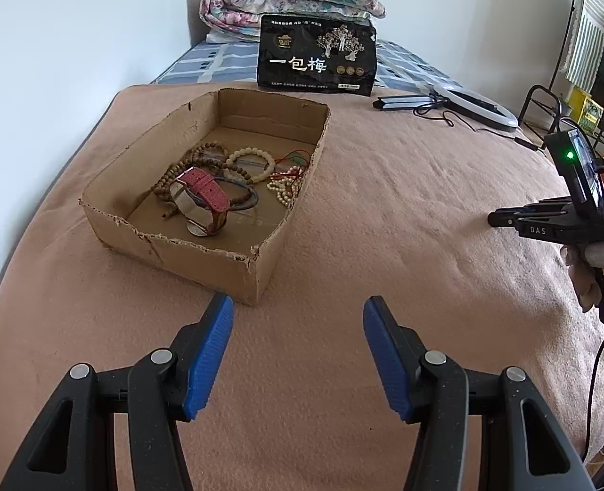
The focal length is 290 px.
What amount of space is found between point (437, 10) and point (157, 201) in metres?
1.907

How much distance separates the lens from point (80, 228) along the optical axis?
24.2cm

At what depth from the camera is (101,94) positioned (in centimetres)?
39.0

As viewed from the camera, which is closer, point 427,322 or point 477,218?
point 427,322

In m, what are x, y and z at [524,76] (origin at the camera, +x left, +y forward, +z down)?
(-1.740, 1.449, -1.256)

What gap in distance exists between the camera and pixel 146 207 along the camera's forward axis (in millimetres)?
266

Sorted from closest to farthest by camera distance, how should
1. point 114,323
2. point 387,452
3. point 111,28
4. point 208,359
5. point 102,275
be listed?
1. point 208,359
2. point 387,452
3. point 114,323
4. point 102,275
5. point 111,28

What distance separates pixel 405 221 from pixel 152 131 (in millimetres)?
287

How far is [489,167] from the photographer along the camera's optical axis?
1.303 ft

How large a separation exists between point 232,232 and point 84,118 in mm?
377

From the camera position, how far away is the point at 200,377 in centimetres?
7.6

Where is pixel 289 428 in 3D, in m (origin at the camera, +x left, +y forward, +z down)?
(0.007, 0.162, 0.120)

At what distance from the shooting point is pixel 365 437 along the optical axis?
0.160 metres

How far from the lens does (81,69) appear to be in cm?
30.9

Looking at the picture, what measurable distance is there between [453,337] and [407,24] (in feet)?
5.939

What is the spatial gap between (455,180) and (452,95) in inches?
14.40

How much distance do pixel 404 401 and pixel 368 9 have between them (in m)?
1.271

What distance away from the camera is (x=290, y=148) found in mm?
359

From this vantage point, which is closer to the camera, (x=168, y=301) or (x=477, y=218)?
(x=168, y=301)

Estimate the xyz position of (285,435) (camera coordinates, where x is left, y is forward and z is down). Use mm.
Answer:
(10, 159, 123)

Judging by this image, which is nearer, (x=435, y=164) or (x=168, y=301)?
(x=168, y=301)

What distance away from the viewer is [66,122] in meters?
0.306

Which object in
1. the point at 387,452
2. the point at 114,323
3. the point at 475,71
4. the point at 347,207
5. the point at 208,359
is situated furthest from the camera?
the point at 475,71
